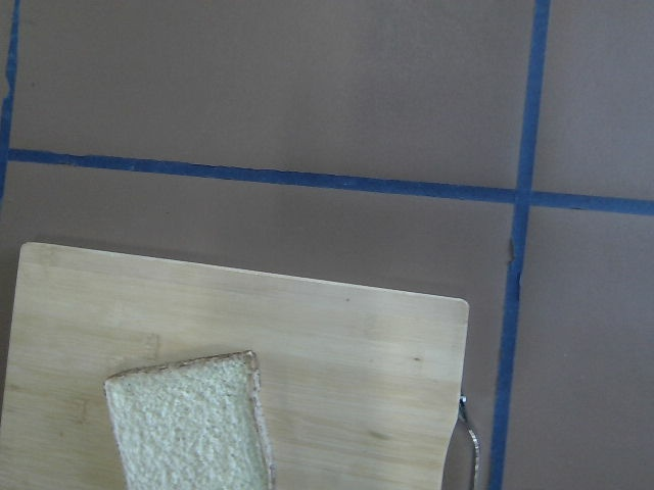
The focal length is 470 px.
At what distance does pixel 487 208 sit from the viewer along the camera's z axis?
0.331m

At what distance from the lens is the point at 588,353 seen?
0.320 m

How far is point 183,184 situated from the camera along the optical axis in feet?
1.184

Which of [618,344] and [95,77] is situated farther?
[95,77]

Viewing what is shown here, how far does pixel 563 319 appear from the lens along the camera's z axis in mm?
323

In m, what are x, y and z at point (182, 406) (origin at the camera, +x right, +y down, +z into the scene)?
(-0.102, 0.114, 0.330)

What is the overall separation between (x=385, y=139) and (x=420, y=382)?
172 millimetres

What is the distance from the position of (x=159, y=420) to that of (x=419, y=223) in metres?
0.230

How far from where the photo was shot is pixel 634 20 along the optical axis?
0.321m

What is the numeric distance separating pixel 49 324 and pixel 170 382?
0.357 feet

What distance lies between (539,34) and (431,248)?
16.7cm

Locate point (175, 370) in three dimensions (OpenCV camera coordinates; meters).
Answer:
(-0.106, 0.088, 0.328)

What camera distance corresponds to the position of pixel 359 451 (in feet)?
1.065

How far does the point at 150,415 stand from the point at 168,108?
0.747 feet

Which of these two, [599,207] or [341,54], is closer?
[599,207]

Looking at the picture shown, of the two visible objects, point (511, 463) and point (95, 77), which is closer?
point (511, 463)

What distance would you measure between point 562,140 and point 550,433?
0.201 meters

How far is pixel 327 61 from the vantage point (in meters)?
0.349

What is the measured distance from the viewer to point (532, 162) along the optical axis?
1.075 ft

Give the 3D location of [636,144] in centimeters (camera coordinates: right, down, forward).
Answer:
(20.9, -6.7, 31.9)

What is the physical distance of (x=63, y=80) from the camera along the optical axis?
376 millimetres
